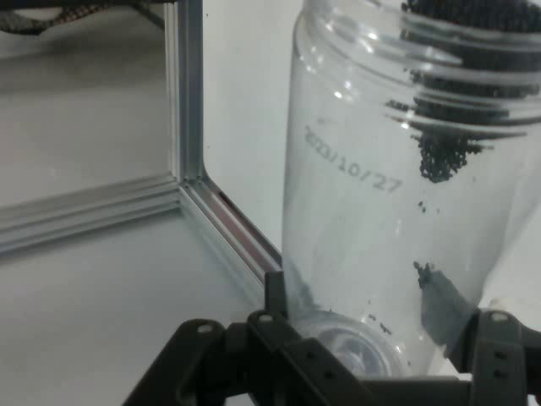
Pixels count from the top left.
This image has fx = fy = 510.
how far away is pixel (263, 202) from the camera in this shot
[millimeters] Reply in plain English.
From the viewpoint of this photo, pixel (263, 202) is 682 mm away.
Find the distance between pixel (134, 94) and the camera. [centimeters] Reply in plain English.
The z-distance from the camera to pixel (134, 94) is 162.4 cm.
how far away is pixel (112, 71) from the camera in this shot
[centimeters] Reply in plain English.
Along the camera's viewing axis, pixel (112, 71) is 175.2 cm out.
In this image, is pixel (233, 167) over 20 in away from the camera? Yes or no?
yes
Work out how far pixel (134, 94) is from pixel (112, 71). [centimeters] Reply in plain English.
The vector from pixel (134, 94) to pixel (112, 71) has a length of 19.7 cm.
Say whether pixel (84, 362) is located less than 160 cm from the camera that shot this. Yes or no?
yes
